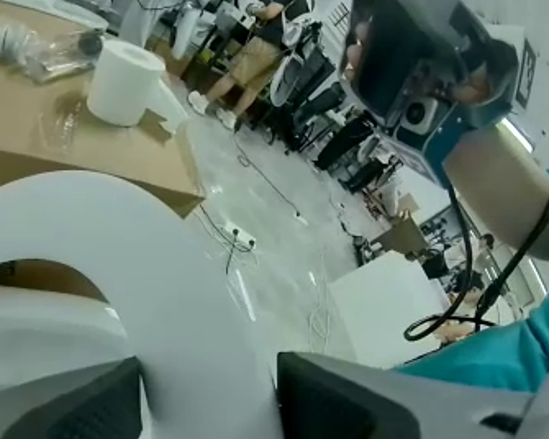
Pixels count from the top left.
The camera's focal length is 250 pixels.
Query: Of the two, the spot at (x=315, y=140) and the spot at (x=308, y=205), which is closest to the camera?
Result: spot at (x=308, y=205)
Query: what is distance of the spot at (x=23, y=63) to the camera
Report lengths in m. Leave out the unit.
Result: 0.23
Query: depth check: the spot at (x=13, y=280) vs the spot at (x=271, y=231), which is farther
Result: spot at (x=271, y=231)
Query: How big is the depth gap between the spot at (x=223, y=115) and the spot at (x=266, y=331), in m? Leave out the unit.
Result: 1.25
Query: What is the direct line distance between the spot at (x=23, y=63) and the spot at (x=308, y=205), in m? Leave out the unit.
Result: 2.59
